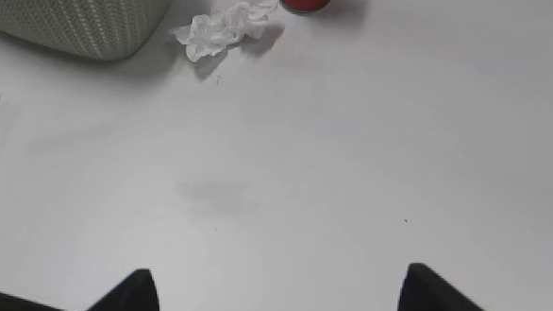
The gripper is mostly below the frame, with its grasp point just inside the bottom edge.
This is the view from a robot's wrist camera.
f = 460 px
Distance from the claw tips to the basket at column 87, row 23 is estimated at 31.4 cm.
